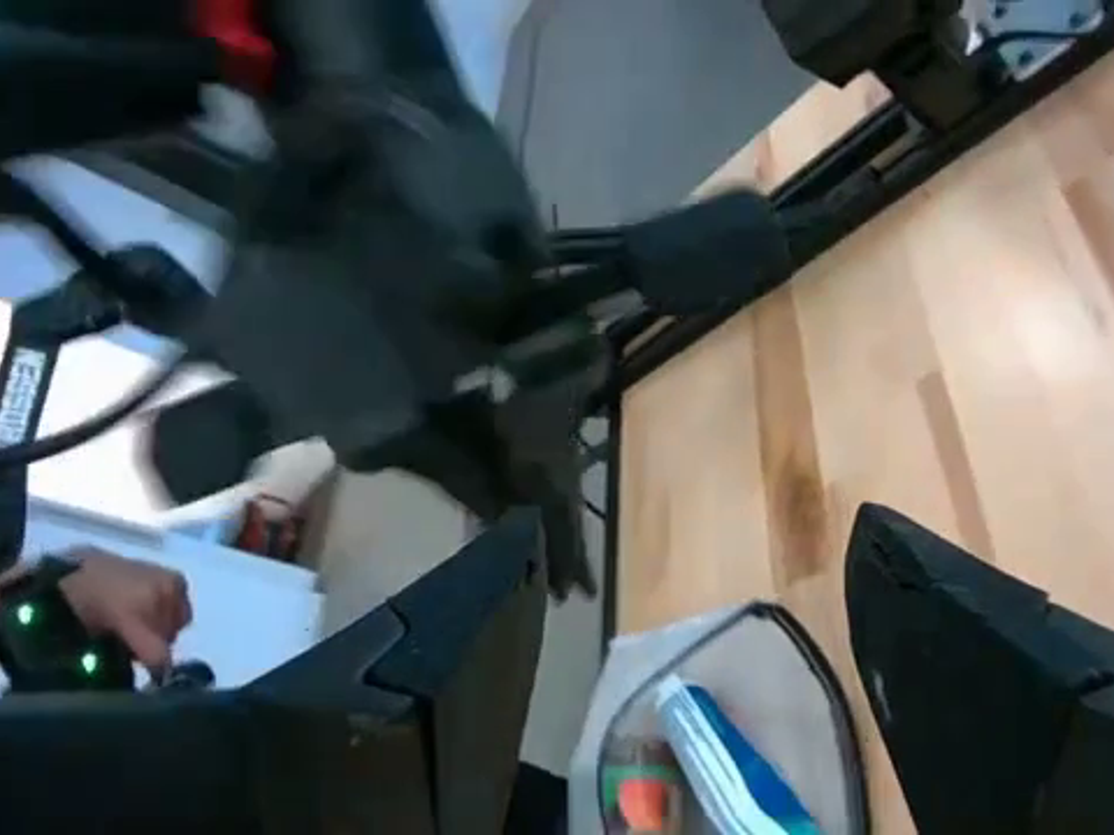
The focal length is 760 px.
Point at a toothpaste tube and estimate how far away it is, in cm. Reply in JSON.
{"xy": [748, 801], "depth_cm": 39.6}
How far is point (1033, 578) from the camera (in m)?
0.350
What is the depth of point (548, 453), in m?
0.226
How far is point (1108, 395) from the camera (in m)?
0.356
